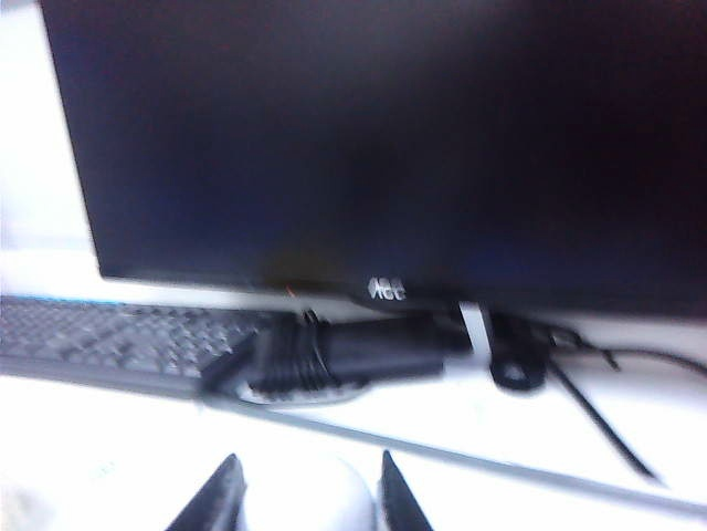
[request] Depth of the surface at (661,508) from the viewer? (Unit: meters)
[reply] It's about 0.240 m away.
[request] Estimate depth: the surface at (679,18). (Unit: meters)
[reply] That's 0.217 m.
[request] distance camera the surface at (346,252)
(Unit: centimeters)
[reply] Roughly 32.2 cm from the viewpoint.
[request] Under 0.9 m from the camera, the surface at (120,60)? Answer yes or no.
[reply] Yes.
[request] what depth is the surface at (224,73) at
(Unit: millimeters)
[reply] Roughly 319 mm from the viewpoint.
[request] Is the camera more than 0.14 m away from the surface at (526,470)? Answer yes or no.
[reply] Yes.
